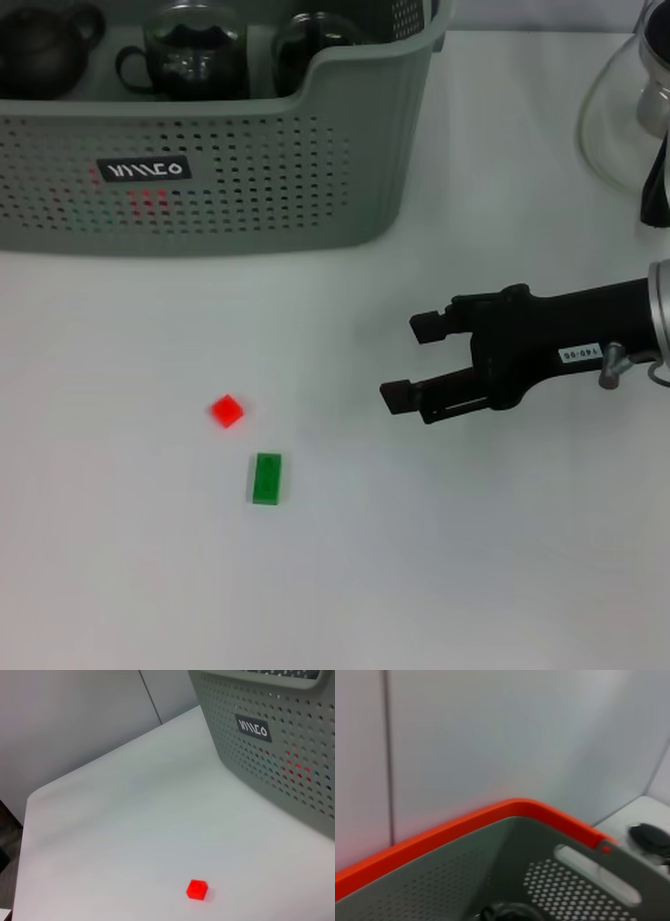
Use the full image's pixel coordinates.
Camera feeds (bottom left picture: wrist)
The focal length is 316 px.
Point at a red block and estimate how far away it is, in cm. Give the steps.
Location: (197, 889)
Opposite edges: (186, 887), (207, 891)
Apparent span = sqrt((207 - 186)**2 + (891 - 887)**2) = 21 px
Real span ~ 2.0 cm
Distance = focal length * real span / apparent span = 316 * 2.0 / 21 = 30.1 cm
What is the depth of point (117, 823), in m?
0.46
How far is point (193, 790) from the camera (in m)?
0.45
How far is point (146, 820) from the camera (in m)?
0.43
